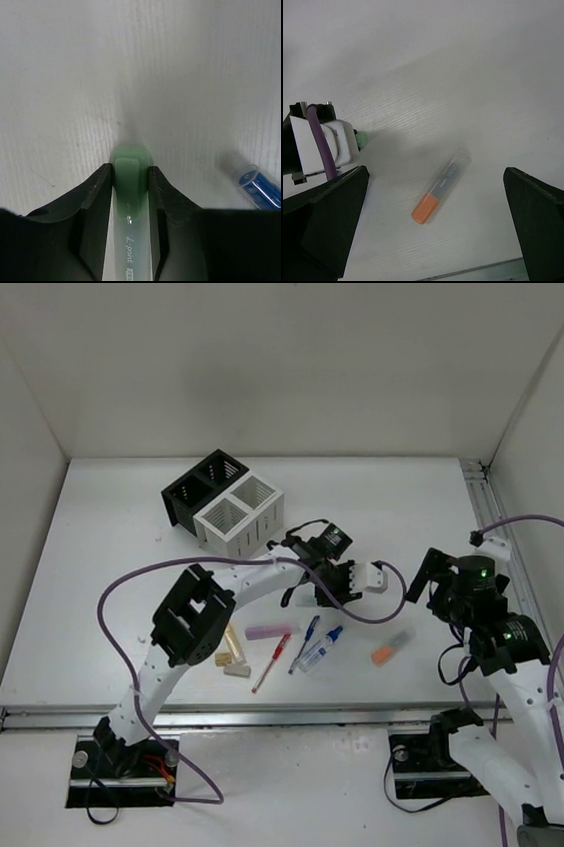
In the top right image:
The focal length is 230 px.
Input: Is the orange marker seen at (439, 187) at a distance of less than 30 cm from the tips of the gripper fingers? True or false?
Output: True.
